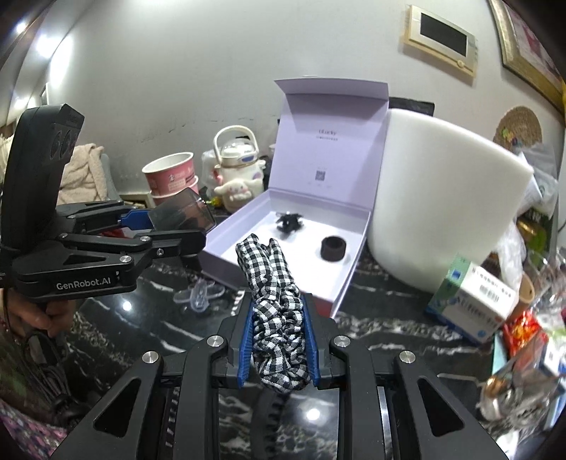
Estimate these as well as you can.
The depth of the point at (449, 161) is 18.6cm.
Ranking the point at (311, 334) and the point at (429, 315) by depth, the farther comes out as the point at (429, 315).
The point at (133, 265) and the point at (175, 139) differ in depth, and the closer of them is the point at (133, 265).
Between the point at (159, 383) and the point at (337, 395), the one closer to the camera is the point at (159, 383).
